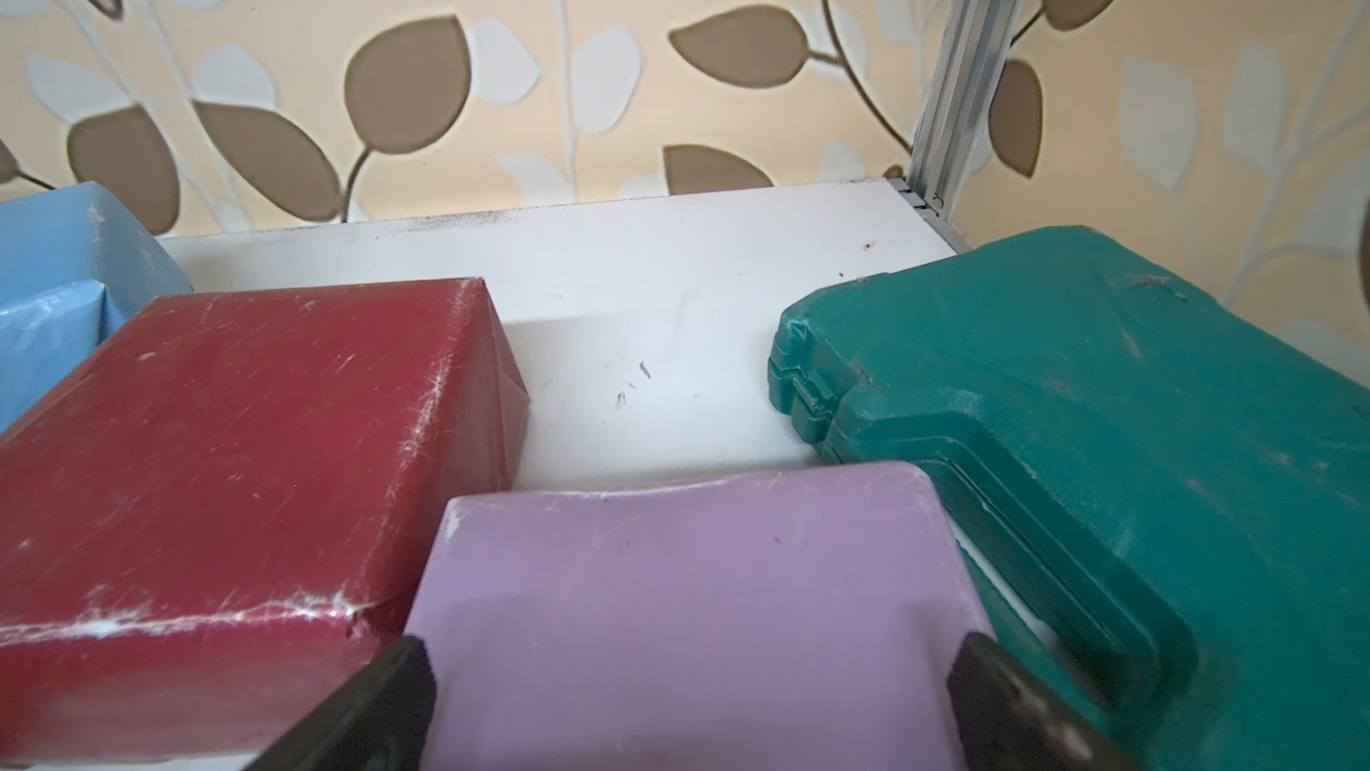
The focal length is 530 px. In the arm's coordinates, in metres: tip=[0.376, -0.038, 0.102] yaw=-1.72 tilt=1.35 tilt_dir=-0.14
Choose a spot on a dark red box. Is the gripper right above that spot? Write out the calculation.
Dark red box: at (174, 554)
Where the gripper would land: (691, 730)
Offset right in the picture ≈ -0.133 m
Offset up in the picture ≈ 0.033 m
Picture right, in the arm's axes = (cos(yaw), sin(yaw)) = (cos(-1.72), sin(-1.72)) = (-0.149, -0.989)
Picture up, in the arm's axes = (-sin(yaw), cos(yaw)) = (0.989, -0.149)
Move = offset right × picture right + offset up × picture up = -0.133 × (-0.149, -0.989) + 0.033 × (0.989, -0.149) = (0.052, 0.127) m
Target = tip + move = (0.376, -0.038) + (0.052, 0.127) = (0.428, 0.089) m
Distance to move = √(0.052² + 0.127²) = 0.137 m
Lined up (within 0.02 m)? 0.137 ≥ 0.02, so no
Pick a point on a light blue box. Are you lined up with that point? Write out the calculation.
Light blue box: at (70, 281)
Where the gripper would land: (691, 730)
Offset right in the picture ≈ -0.264 m
Offset up in the picture ≈ 0.149 m
Picture right, in the arm's axes = (cos(yaw), sin(yaw)) = (cos(-1.72), sin(-1.72)) = (-0.149, -0.989)
Picture up, in the arm's axes = (-sin(yaw), cos(yaw)) = (0.989, -0.149)
Move = offset right × picture right + offset up × picture up = -0.264 × (-0.149, -0.989) + 0.149 × (0.989, -0.149) = (0.187, 0.239) m
Target = tip + move = (0.376, -0.038) + (0.187, 0.239) = (0.563, 0.201) m
Distance to move = √(0.187² + 0.239²) = 0.303 m
Lined up (within 0.02 m)? 0.303 ≥ 0.02, so no
